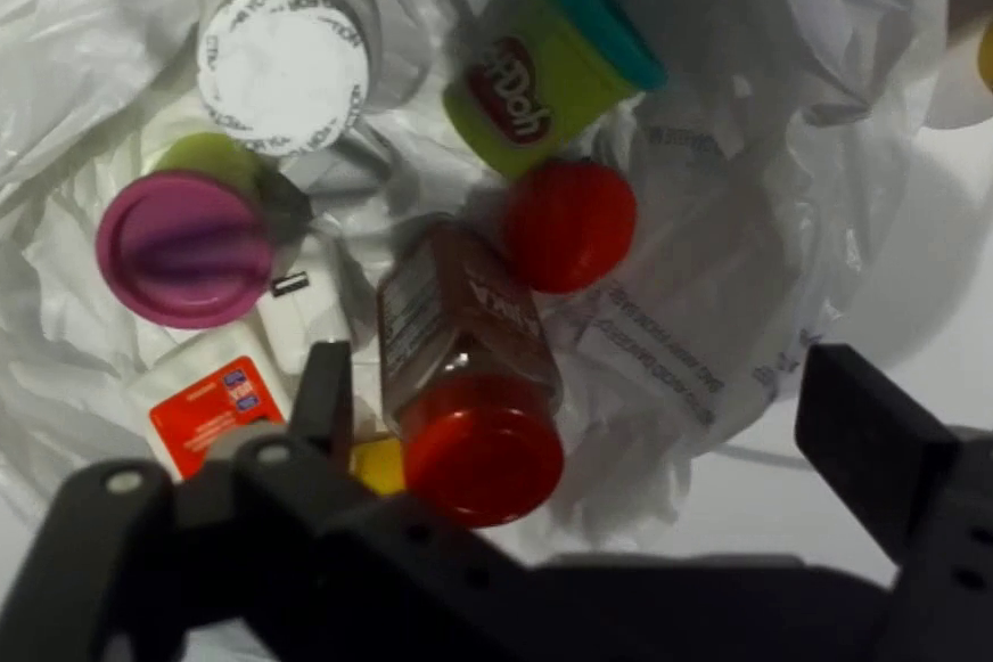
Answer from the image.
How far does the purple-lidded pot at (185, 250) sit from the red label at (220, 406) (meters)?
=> ~0.07 meters
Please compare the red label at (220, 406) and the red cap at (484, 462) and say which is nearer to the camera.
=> the red cap
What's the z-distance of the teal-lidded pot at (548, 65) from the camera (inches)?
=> ~9 inches
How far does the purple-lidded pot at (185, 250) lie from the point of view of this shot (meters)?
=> ~0.25 meters
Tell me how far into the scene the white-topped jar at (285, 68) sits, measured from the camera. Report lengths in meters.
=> ~0.19 meters
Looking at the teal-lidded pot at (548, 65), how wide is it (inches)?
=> ~2 inches
